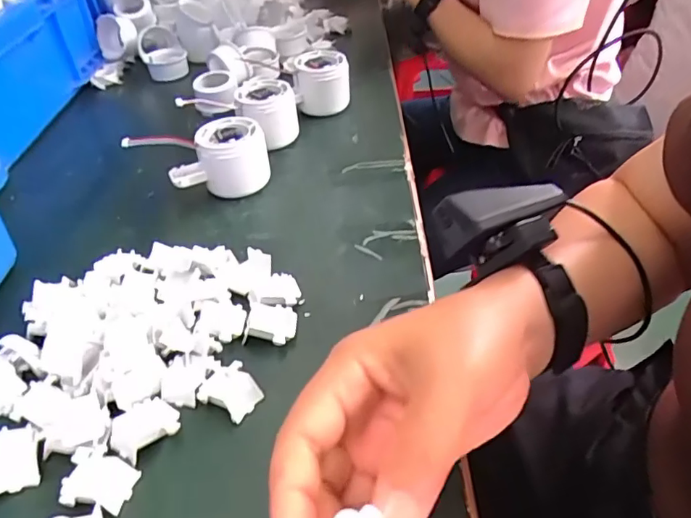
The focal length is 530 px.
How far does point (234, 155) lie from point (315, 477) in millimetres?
310

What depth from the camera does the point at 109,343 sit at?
325 millimetres

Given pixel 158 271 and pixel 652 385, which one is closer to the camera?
pixel 158 271

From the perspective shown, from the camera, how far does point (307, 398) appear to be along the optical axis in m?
0.205

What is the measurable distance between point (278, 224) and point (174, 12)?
0.448 meters

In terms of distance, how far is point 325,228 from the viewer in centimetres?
42.2

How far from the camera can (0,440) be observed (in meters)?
0.282

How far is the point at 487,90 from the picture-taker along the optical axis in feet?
2.413

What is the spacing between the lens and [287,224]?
428mm

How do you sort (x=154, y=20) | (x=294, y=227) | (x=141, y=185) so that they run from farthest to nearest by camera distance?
(x=154, y=20) > (x=141, y=185) > (x=294, y=227)

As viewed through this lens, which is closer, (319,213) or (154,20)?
(319,213)

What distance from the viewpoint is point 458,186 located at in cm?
83.9

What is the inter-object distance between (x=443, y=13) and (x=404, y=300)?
1.686 feet

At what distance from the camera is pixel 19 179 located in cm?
49.4

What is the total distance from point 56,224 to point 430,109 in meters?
0.778

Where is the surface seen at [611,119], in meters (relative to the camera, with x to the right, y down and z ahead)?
(0.357, -0.188, 0.712)

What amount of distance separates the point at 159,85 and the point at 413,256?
0.479 meters

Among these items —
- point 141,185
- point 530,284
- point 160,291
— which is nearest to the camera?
point 530,284

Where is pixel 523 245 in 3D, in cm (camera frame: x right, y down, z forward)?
(8.9, -0.7, 26.5)

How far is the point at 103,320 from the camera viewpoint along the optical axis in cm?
34.3

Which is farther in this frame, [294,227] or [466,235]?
[294,227]

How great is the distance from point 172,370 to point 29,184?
0.299 metres

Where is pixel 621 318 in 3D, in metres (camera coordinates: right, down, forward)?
(0.170, 0.037, 0.326)
